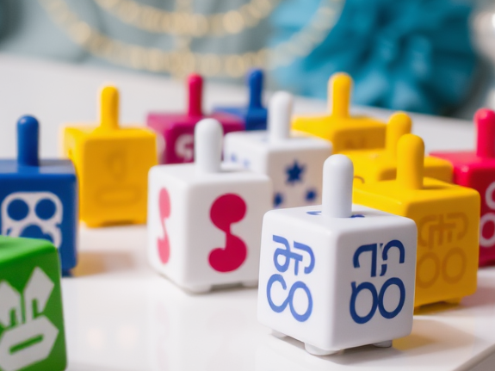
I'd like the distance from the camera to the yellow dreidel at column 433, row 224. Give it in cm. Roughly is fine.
approx. 58 cm
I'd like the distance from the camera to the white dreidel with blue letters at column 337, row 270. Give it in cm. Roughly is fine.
approx. 53 cm
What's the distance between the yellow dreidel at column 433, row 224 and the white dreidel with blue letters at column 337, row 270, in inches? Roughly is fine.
approx. 2 in
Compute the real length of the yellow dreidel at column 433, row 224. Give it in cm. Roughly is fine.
approx. 5 cm
